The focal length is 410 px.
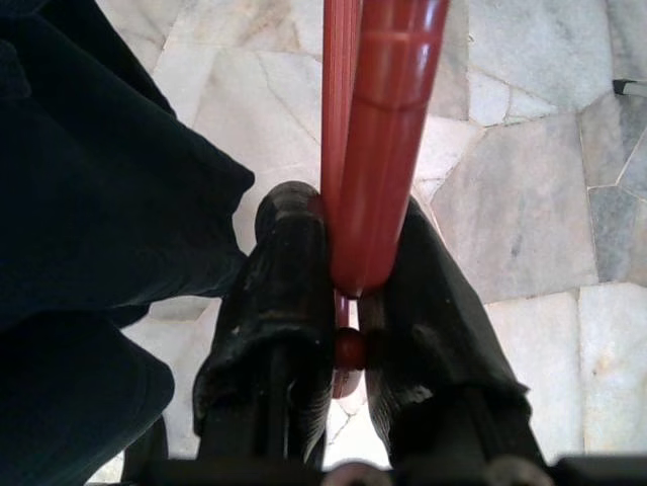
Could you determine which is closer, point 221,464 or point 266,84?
point 221,464

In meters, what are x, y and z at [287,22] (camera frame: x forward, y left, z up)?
(0.790, 0.069, 0.412)

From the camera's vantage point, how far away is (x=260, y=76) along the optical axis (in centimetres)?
77.0

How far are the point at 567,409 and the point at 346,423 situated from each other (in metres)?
0.363

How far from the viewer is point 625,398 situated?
0.668 meters

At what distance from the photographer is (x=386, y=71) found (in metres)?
0.064

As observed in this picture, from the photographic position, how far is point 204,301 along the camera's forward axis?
0.696 meters

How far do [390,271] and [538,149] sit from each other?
0.792m

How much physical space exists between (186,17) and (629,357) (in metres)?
1.004

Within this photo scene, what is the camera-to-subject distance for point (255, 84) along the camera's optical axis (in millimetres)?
767

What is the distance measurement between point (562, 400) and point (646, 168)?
1.429ft

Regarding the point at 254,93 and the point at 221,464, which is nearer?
the point at 221,464

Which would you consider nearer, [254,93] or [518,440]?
[518,440]

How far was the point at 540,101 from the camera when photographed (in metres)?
0.757

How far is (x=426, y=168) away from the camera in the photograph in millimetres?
733

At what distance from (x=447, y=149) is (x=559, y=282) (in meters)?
0.300

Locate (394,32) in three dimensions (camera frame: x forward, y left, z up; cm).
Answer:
(6.2, -1.1, 3.1)

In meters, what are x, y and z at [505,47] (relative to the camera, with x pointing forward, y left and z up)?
(0.781, -0.350, 0.361)

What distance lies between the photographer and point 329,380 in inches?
2.41

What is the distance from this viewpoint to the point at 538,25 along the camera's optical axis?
0.791 m

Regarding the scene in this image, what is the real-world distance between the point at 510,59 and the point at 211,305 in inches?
28.05
